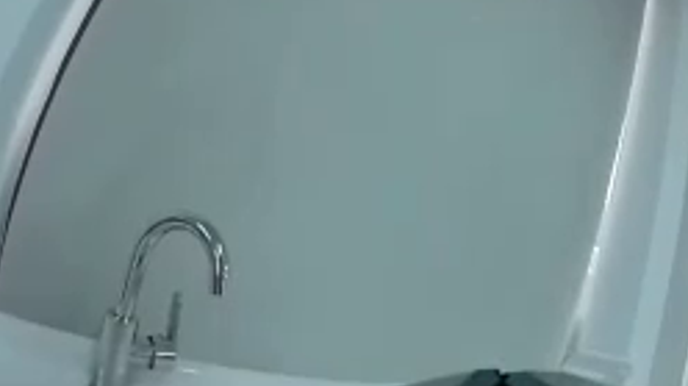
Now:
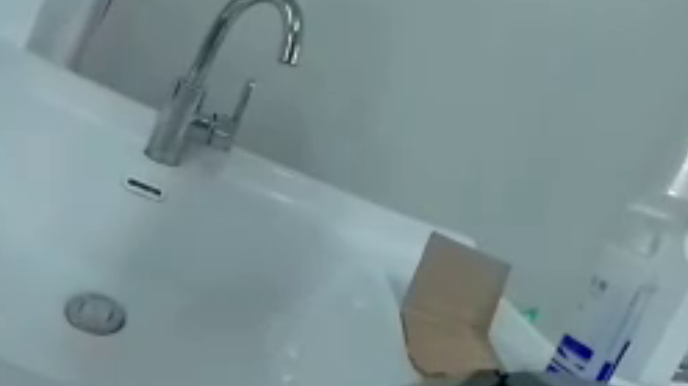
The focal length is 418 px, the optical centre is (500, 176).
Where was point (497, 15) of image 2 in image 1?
[400, 152]
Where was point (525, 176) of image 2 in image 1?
[454, 294]
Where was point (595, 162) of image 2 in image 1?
[516, 262]
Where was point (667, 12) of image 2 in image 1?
[555, 107]
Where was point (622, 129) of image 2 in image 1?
[535, 224]
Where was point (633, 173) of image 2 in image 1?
[553, 261]
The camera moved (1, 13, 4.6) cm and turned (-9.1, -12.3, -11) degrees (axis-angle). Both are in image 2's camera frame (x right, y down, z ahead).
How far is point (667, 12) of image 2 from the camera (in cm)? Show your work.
In image 1: (555, 107)
Lens distortion: too large to triangulate
Depth by eye: about 114.8 cm
